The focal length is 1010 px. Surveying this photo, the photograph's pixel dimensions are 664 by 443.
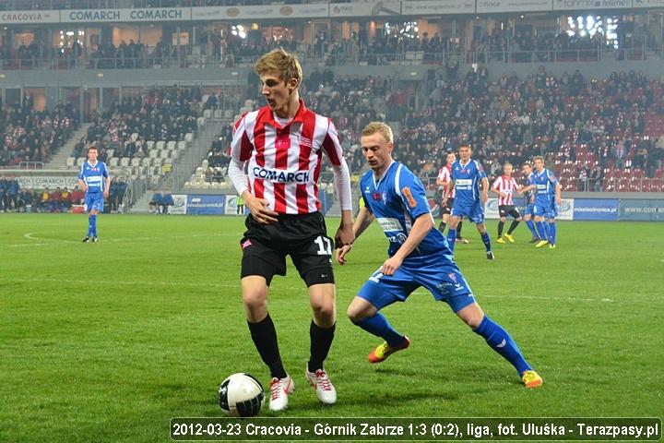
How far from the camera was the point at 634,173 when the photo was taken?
4603cm

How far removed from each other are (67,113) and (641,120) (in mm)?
33301

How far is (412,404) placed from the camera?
6.62 metres

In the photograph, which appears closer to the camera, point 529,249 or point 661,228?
point 529,249

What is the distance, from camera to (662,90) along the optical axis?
52.2 m

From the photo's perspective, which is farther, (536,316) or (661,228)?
(661,228)

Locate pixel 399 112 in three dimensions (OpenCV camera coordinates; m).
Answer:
(3.73, -6.01, 55.34)

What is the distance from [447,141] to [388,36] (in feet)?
36.4

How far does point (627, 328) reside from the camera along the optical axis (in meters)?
10.3

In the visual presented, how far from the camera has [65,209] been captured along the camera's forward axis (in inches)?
1971

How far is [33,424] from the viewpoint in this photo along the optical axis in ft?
19.6

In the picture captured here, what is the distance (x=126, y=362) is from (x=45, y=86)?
5857 centimetres

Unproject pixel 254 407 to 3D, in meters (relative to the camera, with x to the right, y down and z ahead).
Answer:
(-0.48, 1.16, 6.28)

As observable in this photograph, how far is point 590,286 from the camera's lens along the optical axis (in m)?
14.8

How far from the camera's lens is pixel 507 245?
86.7ft

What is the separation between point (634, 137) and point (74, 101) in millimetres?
34384

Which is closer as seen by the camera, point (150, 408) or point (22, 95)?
point (150, 408)

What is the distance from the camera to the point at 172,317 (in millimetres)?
11008

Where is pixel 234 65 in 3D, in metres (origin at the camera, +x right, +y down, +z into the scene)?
(-5.85, -9.35, 60.56)

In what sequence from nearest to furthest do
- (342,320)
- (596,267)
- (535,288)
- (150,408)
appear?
(150,408), (342,320), (535,288), (596,267)

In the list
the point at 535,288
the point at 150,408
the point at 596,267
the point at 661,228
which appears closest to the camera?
the point at 150,408

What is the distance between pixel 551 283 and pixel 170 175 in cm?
3814

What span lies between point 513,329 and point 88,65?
189 feet
